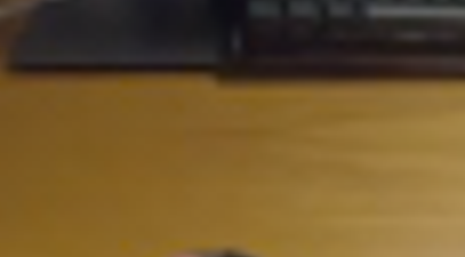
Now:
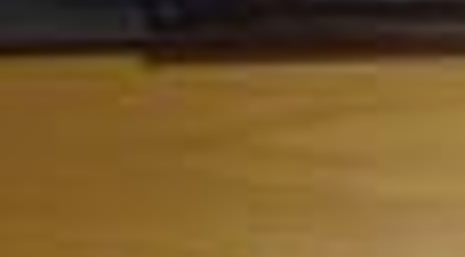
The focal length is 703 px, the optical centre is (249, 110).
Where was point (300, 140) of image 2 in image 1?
[328, 133]
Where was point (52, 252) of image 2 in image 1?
[161, 197]
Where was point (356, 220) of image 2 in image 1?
[364, 182]
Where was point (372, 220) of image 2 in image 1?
[375, 182]
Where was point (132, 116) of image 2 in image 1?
[211, 115]
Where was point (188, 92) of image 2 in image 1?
[250, 101]
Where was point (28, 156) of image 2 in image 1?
[139, 139]
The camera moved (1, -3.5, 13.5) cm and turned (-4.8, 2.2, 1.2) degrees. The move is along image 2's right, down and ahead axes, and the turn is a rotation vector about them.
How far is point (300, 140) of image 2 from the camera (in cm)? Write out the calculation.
In image 1: (328, 133)
Lens distortion: small
Without the rotation = (328, 133) rotated by (4.8, -2.2, -1.2) degrees = (301, 73)
Shift in y = 73 - 140 = -67 px
Pixels from centre = 73 - 110 = -37 px
Depth = (focal length · move down - pixels from centre · move ahead) / shift = (703 · (-3.5) - (-37) · 13.5) / (-67) = (-2460.5 - (-499.5)) / (-67) = -1961 / (-67) = 29.3 cm
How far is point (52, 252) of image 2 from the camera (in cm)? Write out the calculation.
In image 1: (161, 197)
Lens distortion: too large to triangulate
Estimated depth ≈ 24.5 cm
